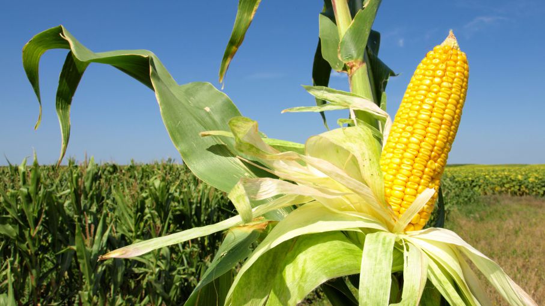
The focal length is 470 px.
Question: What's the distance to the green corn leaf at pixel column 170, row 100 from the camera position? (Unit: cm) Use a full sentence.
Answer: The green corn leaf at pixel column 170, row 100 sits 43.3cm from the camera.

